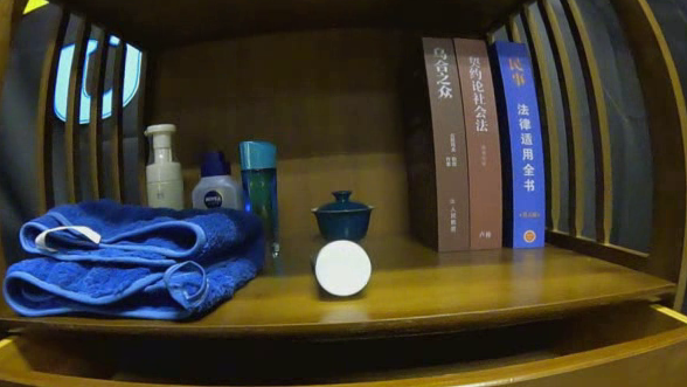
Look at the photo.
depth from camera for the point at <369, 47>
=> approx. 567 mm
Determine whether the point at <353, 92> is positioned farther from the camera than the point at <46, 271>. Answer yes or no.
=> yes
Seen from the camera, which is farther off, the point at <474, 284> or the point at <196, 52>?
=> the point at <196, 52>
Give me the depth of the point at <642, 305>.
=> approx. 212 mm
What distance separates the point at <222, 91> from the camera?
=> approx. 575 mm
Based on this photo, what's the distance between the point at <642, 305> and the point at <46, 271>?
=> approx. 442 mm
